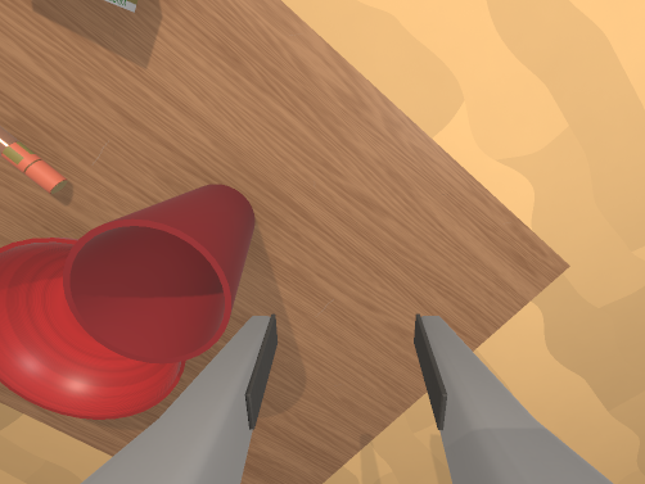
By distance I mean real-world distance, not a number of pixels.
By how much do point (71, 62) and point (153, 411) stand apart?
11.29 inches

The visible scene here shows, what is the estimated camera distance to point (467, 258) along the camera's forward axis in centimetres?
28.5

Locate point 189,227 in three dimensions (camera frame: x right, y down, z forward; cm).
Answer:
(-5.8, -0.6, 16.9)

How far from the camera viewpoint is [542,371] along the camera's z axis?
1.062ft

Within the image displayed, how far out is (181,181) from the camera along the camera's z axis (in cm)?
27.0

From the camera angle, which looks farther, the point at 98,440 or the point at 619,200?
the point at 98,440

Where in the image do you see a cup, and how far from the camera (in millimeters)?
(162, 275), 235 millimeters

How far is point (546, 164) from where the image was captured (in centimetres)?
25.8

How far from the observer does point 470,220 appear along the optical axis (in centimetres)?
27.4

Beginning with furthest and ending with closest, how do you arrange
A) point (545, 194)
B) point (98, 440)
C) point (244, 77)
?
point (98, 440), point (545, 194), point (244, 77)

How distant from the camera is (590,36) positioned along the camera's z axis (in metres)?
0.228

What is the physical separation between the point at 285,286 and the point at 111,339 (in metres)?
0.135

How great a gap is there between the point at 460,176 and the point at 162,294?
210 millimetres

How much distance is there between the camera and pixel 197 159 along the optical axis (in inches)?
10.38

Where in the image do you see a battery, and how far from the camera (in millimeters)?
(23, 158), 254 millimeters

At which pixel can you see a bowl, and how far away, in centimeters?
[49, 339], 31.0 centimeters

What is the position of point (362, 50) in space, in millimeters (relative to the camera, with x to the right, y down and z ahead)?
(26, -121, 235)

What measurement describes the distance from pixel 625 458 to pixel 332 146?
0.422 m

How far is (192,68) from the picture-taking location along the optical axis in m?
0.242
